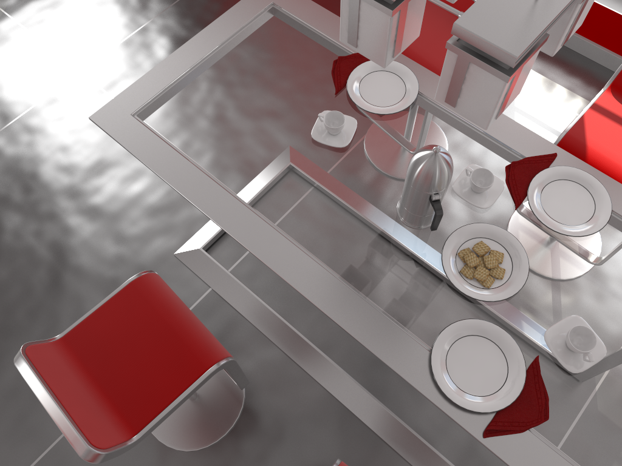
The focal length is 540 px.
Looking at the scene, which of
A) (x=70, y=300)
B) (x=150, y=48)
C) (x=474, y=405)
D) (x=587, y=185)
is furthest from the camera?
(x=150, y=48)

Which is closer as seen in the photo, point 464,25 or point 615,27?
point 464,25

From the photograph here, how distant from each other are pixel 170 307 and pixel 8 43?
243 centimetres

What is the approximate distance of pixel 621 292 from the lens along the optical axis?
132 centimetres

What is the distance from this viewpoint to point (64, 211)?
2625 mm

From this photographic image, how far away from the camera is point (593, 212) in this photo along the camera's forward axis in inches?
55.7

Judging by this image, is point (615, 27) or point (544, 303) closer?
point (544, 303)

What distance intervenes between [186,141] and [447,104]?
0.91 meters

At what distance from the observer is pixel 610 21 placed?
276cm

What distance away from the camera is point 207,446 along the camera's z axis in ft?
6.93

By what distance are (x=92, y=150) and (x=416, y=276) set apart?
207 cm

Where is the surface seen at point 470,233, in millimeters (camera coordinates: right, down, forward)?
(411, 1, 1388)

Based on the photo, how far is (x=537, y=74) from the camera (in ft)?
9.59

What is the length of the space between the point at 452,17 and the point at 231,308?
1509mm

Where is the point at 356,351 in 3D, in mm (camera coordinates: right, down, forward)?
(191, 502, 2276)

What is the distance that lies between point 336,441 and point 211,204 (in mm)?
1172

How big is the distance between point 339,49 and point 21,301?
1.80 meters

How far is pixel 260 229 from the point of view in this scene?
56.0 inches

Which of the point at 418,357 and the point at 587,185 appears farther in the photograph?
the point at 587,185

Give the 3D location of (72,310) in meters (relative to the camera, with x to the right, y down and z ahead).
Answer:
(-1.06, 0.35, 2.39)

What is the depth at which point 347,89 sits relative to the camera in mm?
1609

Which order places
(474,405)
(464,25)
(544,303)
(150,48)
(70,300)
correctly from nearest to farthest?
(464,25), (474,405), (544,303), (70,300), (150,48)

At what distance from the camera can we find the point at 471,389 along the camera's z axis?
4.01ft
